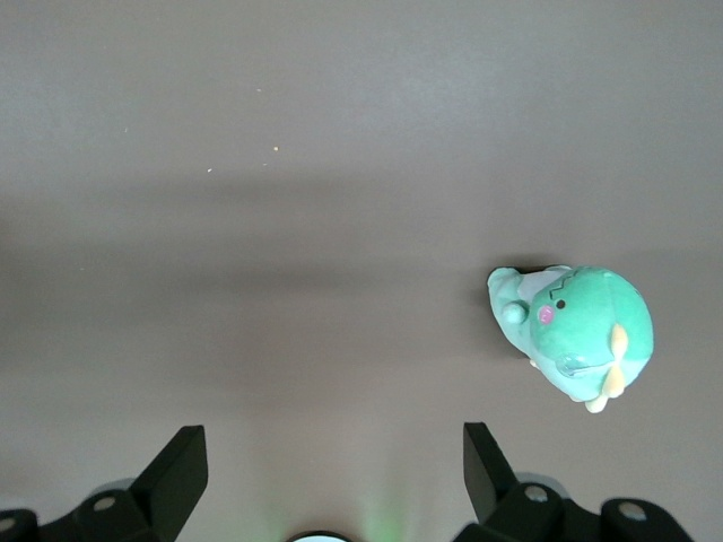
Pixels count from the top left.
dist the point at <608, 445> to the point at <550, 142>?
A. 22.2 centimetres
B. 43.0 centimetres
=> B.
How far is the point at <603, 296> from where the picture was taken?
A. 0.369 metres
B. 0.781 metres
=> A.
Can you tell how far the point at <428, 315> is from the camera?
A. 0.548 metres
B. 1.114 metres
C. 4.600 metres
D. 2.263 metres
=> A.
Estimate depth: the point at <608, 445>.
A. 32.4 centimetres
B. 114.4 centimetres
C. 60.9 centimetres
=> C.
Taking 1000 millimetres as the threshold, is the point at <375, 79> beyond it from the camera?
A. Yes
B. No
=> B.
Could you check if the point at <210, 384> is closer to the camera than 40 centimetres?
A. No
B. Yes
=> A.
